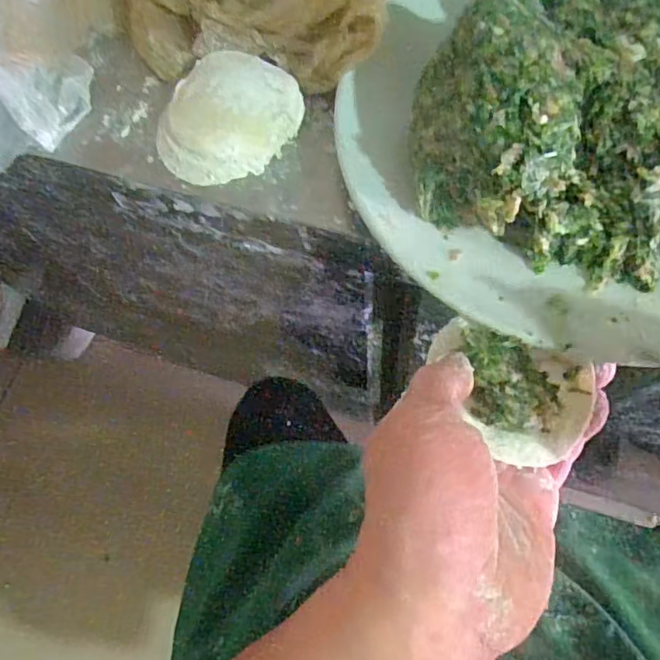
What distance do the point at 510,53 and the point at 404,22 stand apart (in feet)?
0.412

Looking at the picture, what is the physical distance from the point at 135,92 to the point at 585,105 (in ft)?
0.897

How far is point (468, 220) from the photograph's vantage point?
30.3 cm

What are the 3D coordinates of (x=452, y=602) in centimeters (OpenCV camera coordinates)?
(4.3, 9.6, 19.7)

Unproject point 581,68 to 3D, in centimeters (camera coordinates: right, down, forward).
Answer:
(12.4, -12.8, 27.5)

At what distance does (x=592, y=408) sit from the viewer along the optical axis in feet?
0.867

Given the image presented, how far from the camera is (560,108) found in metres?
0.255

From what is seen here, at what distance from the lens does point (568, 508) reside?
21.33 inches

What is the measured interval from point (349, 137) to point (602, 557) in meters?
0.420

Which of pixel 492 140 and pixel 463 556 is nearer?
pixel 463 556

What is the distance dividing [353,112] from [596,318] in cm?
17.6

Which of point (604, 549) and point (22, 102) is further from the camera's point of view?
point (604, 549)

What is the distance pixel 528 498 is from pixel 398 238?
139 millimetres

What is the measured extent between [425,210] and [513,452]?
0.423 feet

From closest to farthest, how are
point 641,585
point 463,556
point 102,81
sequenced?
point 463,556 < point 102,81 < point 641,585

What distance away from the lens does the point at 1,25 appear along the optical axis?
0.338 meters

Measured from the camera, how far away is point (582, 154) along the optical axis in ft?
0.946

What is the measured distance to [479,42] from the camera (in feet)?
0.867

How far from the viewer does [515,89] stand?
0.849ft

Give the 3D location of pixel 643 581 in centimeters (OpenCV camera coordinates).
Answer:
(26.3, 21.1, 47.1)

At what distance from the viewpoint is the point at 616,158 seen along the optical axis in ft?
0.914

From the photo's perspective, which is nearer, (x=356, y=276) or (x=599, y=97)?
(x=599, y=97)

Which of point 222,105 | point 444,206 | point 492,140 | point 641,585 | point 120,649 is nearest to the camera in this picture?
point 492,140
